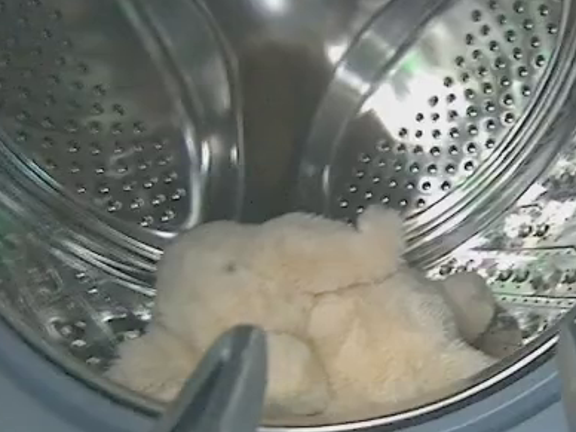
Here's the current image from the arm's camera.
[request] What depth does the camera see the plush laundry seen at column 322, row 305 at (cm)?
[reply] 43.8
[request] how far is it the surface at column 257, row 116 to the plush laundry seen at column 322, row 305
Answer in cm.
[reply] 20.0
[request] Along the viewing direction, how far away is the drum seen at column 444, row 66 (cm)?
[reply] 58.1
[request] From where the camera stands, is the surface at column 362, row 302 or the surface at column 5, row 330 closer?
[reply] surface at column 5, row 330
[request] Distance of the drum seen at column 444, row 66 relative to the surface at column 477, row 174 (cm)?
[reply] 9.5
